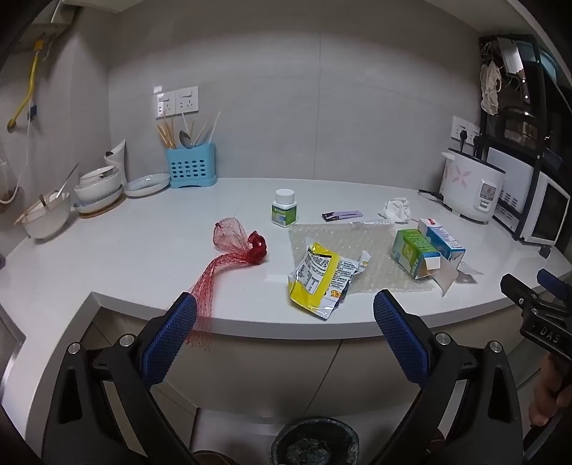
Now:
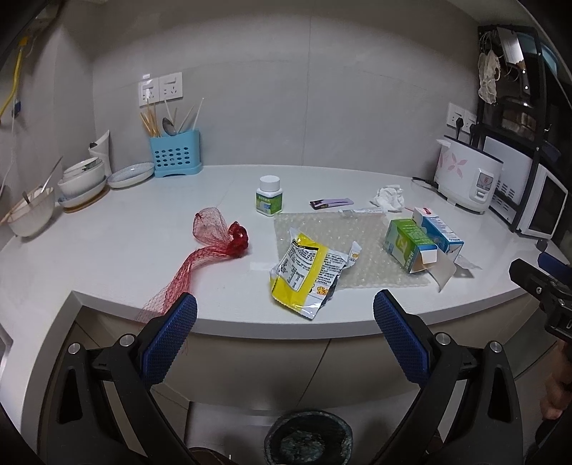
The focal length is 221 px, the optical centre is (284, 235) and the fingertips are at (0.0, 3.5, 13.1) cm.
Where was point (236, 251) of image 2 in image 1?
[254, 259]
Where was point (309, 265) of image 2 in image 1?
[323, 271]
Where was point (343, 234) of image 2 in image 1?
[353, 243]
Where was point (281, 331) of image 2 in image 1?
[297, 331]
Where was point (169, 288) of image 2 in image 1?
[193, 290]
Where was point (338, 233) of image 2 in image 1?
[349, 243]
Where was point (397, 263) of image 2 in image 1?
[403, 270]
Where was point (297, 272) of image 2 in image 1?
[312, 277]
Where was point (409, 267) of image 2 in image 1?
[415, 273]
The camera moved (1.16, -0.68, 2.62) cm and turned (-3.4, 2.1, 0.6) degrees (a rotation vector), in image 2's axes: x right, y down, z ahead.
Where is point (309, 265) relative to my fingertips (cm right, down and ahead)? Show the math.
Same point in image 1: (323, 271)
Lens distortion: small
Corrected for the turn = (323, 271) rotated by (3.4, -2.1, -0.6) degrees = (315, 257)
Shift in y = 257 − 265 = -8 px, too small to triangulate
Estimated depth ≈ 27.4 cm
Right of the camera = (x − centre x) × depth ÷ focal length = (309 − 284) × 27.4 ÷ 221 = 3.1 cm
Down from the camera = (y − centre y) × depth ÷ focal length = (265 − 235) × 27.4 ÷ 221 = 3.7 cm
From the fingertips = (right, down, depth) − fingertips = (3.1, 3.7, 27.4) − (0.0, 3.5, 13.1) = (3.1, 0.2, 14.3) cm
Is that point where the fingertips would close? no
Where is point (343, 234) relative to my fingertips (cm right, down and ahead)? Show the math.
Same point in image 1: (353, 243)
Lens distortion: small
Corrected for the turn = (353, 243) rotated by (3.4, -2.1, -0.6) degrees = (344, 229)
Shift in y = 229 − 234 = -5 px, too small to triangulate
Estimated depth ≈ 36.6 cm
Right of the camera ≈ 10.0 cm
Down from the camera ≈ -0.2 cm
From the fingertips = (right, down, depth) − fingertips = (10.0, -0.2, 36.6) − (0.0, 3.5, 13.1) = (10.0, -3.7, 23.5) cm
Is that point where the fingertips would close? no
